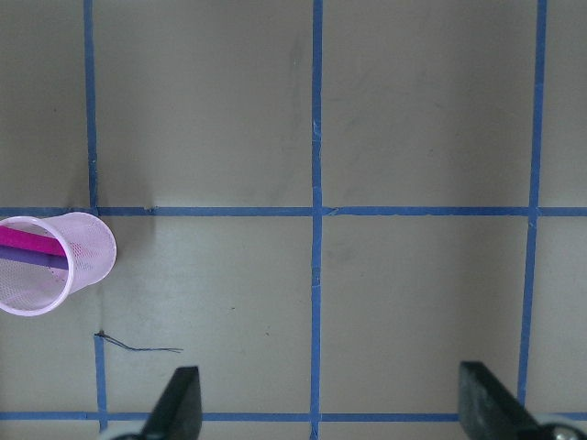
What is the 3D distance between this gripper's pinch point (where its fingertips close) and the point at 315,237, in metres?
0.316

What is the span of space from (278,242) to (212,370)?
0.550ft

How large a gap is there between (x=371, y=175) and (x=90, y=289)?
13.35 inches

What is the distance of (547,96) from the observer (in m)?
0.457

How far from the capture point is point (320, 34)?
1.482ft

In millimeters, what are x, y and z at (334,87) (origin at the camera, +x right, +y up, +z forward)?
(42, 142, 457)

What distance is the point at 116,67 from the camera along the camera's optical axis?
0.456 m

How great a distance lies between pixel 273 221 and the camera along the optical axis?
1.550ft

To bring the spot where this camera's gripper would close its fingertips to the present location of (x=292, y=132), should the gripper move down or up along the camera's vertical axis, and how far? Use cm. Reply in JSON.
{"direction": "up", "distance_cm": 15.3}

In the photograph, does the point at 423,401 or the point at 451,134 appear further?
the point at 423,401

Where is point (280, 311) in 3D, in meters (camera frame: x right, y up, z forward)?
(-0.017, -0.103, 0.483)

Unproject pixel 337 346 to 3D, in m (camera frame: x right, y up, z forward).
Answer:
(0.048, -0.145, 0.487)

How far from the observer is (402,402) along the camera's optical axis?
49.3 centimetres

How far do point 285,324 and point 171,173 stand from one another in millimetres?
210

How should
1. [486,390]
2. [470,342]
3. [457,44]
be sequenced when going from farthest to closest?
[470,342] > [457,44] > [486,390]

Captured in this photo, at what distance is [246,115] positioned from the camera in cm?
46.1

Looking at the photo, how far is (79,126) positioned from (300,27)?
26.1cm

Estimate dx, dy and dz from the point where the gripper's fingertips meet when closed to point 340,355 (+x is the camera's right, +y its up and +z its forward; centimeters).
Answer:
(4.0, -9.7, 32.8)

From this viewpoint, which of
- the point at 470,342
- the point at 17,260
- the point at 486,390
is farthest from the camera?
the point at 470,342

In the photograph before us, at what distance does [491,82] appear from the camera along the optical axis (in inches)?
17.95

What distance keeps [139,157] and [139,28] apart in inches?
5.33

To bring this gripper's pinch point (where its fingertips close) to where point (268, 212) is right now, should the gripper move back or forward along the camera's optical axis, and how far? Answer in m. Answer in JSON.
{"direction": "forward", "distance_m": 0.311}

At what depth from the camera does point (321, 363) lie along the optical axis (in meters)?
0.489

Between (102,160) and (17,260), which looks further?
(102,160)

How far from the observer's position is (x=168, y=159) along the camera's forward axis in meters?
0.466

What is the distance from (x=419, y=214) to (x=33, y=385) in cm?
48.6

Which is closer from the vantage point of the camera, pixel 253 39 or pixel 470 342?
pixel 253 39
